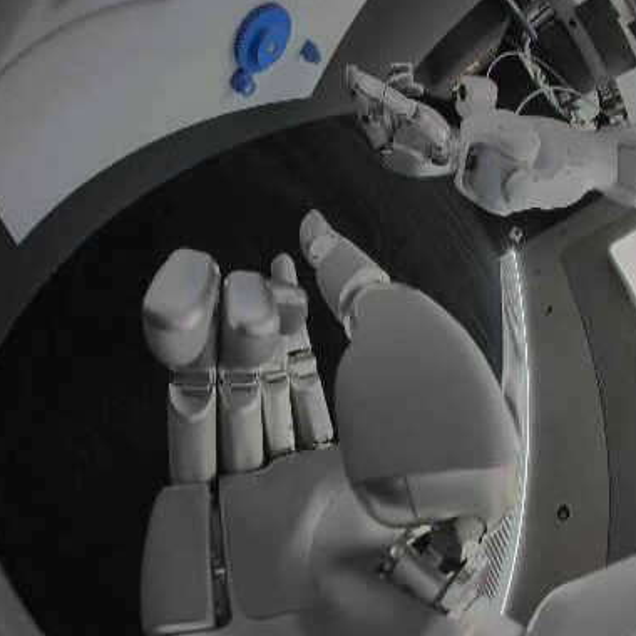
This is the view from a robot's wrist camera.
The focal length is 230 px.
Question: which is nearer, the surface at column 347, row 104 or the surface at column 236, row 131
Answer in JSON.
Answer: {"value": "surface at column 236, row 131"}

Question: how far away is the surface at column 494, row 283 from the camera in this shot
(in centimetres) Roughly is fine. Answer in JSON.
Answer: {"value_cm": 178}

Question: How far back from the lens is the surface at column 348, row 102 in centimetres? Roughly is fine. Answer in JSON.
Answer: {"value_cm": 43}

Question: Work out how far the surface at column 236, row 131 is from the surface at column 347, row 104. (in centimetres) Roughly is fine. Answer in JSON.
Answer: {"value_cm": 31}

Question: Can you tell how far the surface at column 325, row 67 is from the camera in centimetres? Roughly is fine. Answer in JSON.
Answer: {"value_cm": 26}

